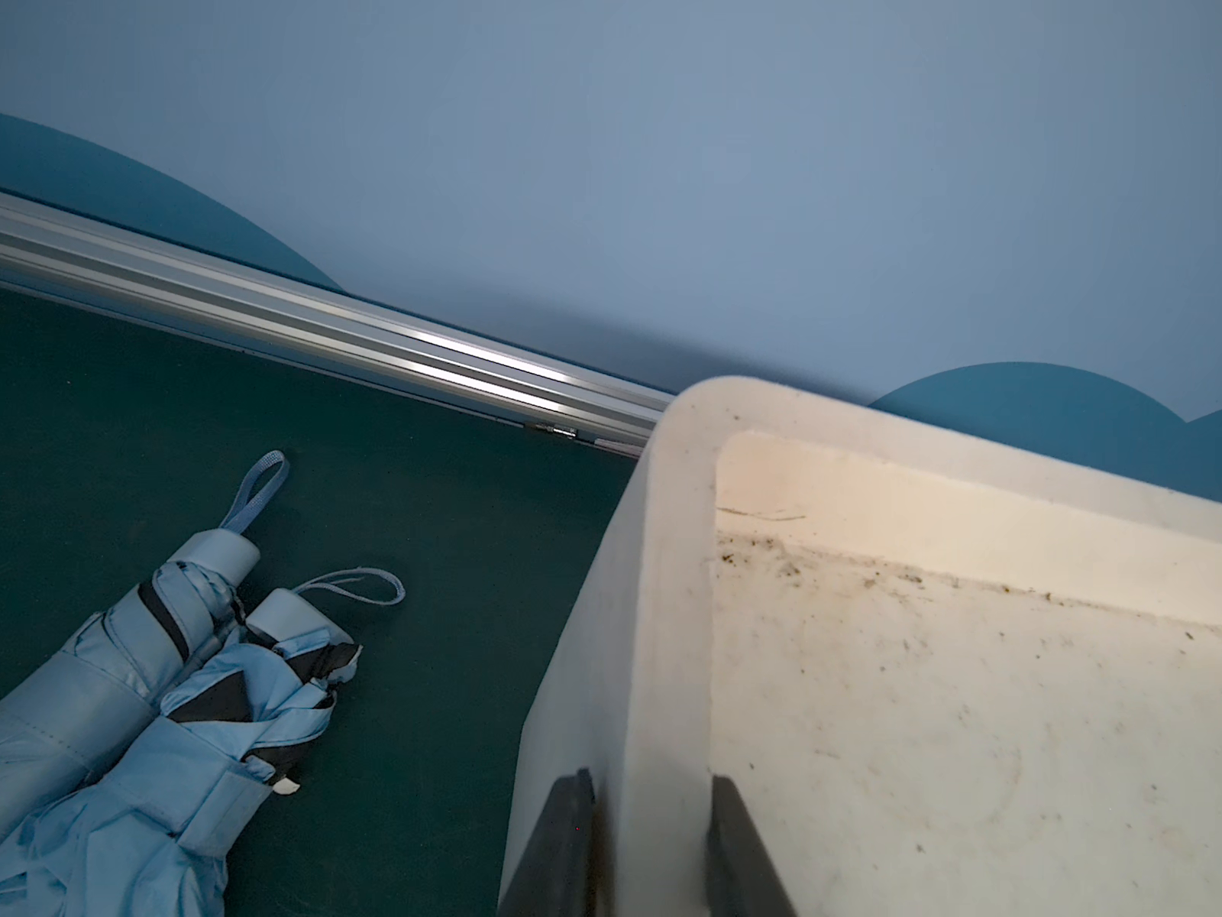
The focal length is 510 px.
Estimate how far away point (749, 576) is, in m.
0.151
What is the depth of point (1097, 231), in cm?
29.3
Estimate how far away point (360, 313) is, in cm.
35.0
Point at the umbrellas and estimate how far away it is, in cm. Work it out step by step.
Position in the image: (79, 699)
Endpoints: (78, 628), (155, 714)
Size in pixels = √((155 - 78)² + (714 - 628)²) = 115 px
Physical size ≈ 5.6 cm
Depth = focal length · physical size / size in pixels = 510 · 5.6 / 115 = 24.8 cm
